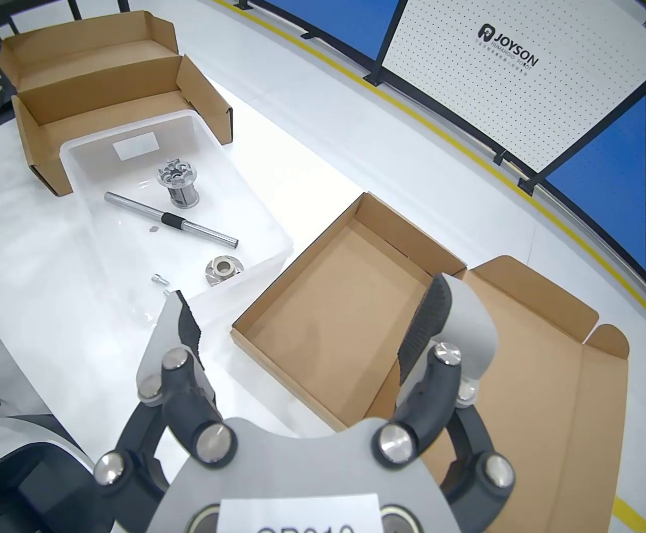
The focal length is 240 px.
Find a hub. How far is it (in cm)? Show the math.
Location: (180, 184)
Edges: (168, 192), (196, 173)
Size in pixels = √((196 − 168)² + (192 − 173)²) = 34 px
Real size ≈ 5.3 cm
Depth = focal length × real size ÷ size in pixels = 240 × 5.3 ÷ 34 = 37.4 cm
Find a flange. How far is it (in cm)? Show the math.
Location: (222, 267)
Edges: (205, 276), (237, 260)
Size in pixels = √((237 − 205)² + (276 − 260)²) = 36 px
Real size ≈ 4.9 cm
Depth = focal length × real size ÷ size in pixels = 240 × 4.9 ÷ 36 = 32.7 cm
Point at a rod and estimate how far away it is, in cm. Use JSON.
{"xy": [169, 219], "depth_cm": 36.5}
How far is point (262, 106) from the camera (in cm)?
135.3
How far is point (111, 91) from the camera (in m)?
0.469
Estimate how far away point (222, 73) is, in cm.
142.5
